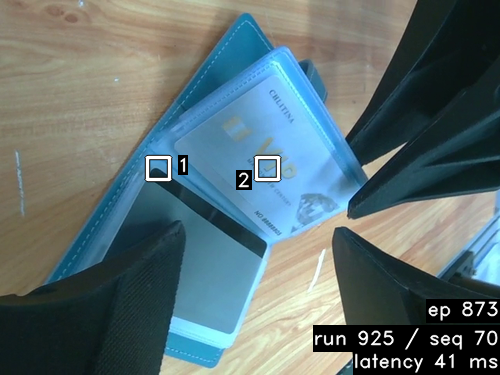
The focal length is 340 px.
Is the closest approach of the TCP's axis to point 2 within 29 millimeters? yep
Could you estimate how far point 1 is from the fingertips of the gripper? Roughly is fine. about 51 millimeters
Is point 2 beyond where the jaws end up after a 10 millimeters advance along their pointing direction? yep
